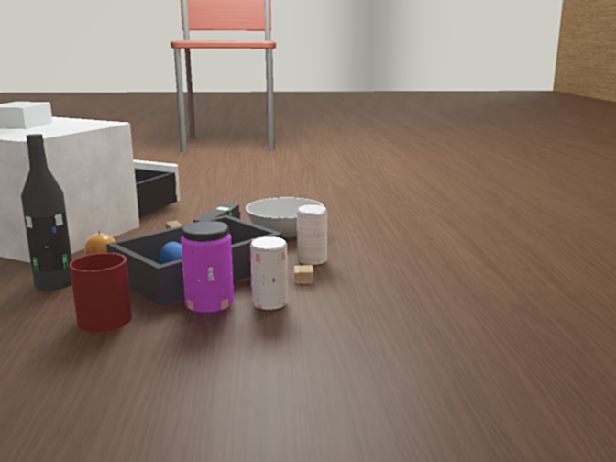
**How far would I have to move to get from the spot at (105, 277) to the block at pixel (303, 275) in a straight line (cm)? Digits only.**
39

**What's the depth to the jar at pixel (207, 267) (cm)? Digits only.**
110

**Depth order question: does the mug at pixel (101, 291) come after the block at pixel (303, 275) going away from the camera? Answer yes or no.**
No

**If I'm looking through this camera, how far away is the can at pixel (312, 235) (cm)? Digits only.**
133

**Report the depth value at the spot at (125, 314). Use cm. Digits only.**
108

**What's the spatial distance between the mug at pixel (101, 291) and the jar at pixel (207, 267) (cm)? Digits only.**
18

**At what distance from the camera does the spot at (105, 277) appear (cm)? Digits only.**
104

